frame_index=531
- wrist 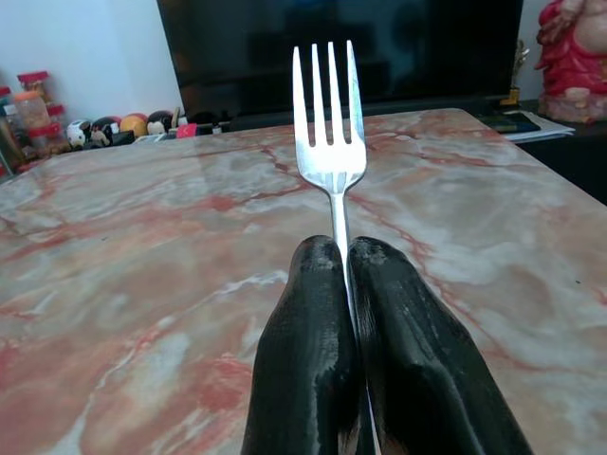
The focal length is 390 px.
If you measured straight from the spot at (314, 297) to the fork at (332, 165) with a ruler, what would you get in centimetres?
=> 6.9 cm.
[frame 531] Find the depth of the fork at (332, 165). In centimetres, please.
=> 13.0 cm.
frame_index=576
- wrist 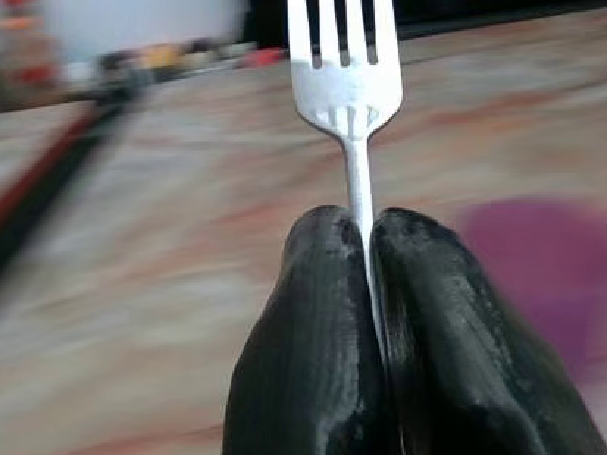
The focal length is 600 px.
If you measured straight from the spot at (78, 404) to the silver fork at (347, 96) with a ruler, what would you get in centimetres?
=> 28.6 cm.
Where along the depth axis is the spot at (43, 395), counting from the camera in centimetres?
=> 35.2 cm.
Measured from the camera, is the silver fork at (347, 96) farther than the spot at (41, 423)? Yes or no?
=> No.
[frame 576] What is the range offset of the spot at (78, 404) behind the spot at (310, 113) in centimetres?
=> 21.7 cm.
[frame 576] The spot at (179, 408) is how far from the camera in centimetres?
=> 32.3 cm.
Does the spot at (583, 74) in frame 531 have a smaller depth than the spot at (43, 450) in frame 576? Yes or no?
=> No.
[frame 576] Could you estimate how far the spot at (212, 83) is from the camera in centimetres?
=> 99.7 cm.
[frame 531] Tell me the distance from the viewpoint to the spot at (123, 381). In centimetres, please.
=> 26.2 cm.
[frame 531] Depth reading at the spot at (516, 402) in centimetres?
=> 21.3 cm.
